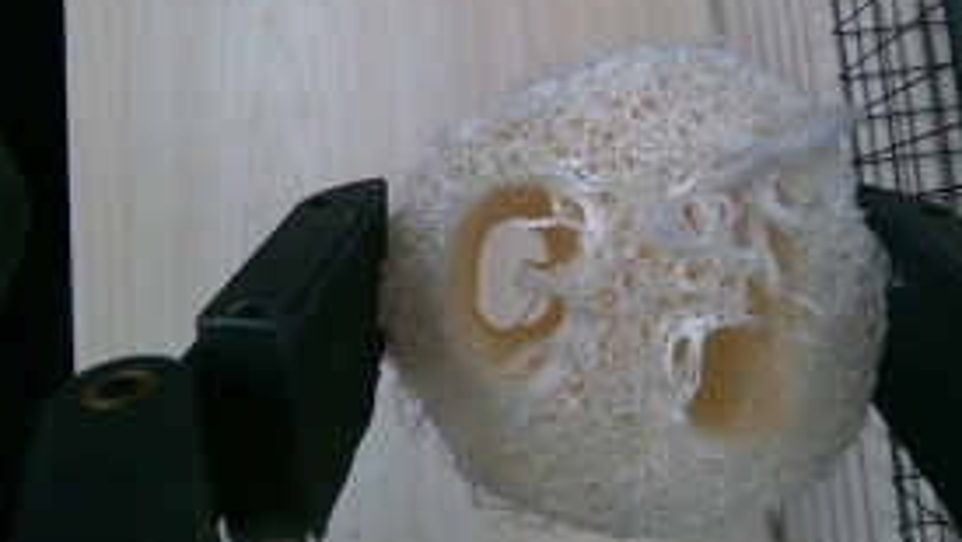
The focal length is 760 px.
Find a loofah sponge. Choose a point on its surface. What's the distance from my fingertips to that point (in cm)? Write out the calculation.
Where the fingertips would meet: pixel (600, 233), depth ~ 11.2 cm
Loofah sponge: pixel (638, 271), depth ~ 8.3 cm
Ahead = object depth - fingertip depth = 8.3 - 11.2 = -2.9 cm
Right of the fingertips ~ 0.2 cm
Down from the fingertips ~ 0.2 cm
Total distance = sqrt(ahead**2 + right**2 + down**2) = sqrt((-2.9)**2 + 0.2**2 + 0.2**2) = 2.9 cm
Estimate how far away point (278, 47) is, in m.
0.243
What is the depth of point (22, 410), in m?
0.333
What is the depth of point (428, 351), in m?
0.090
